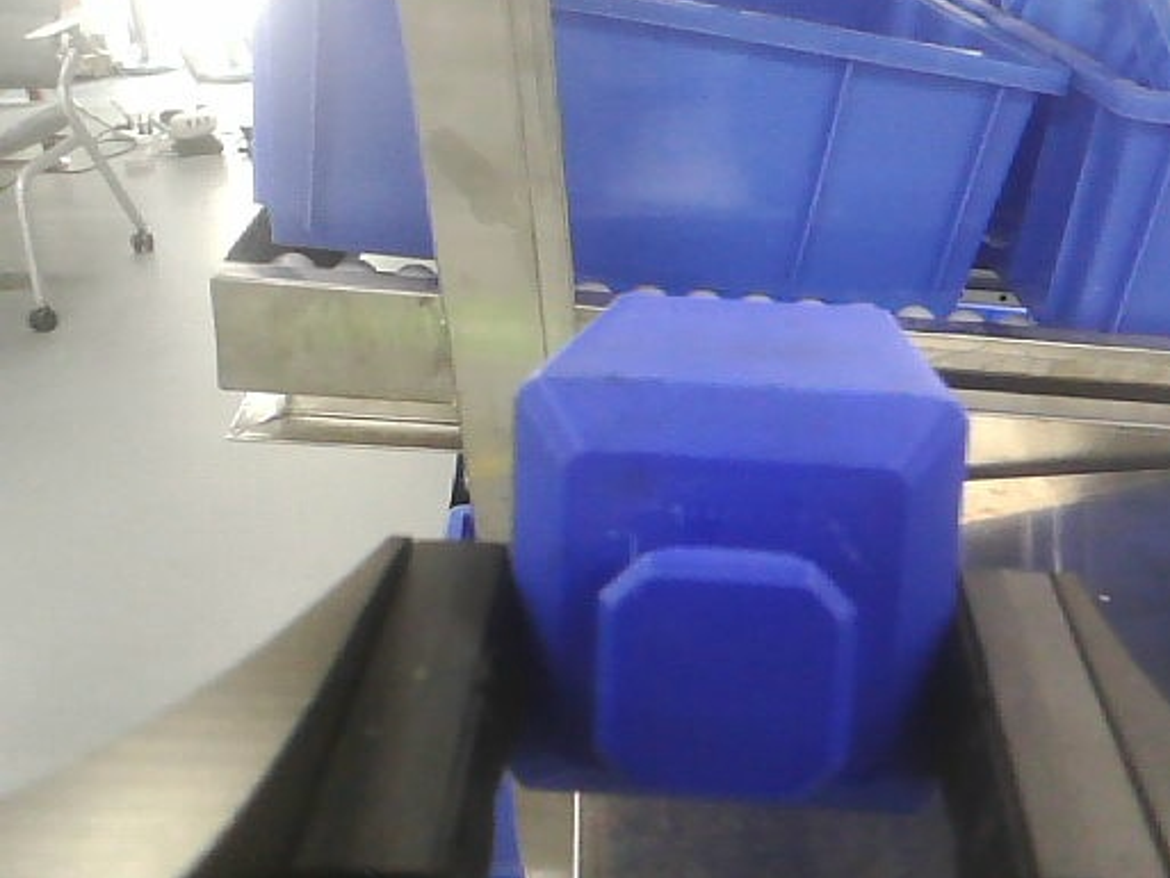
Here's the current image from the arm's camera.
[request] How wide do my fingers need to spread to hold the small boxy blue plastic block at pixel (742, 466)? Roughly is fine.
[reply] 0.04 meters
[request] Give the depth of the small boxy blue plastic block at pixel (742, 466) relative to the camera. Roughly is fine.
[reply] The camera is 0.09 meters from the small boxy blue plastic block at pixel (742, 466).
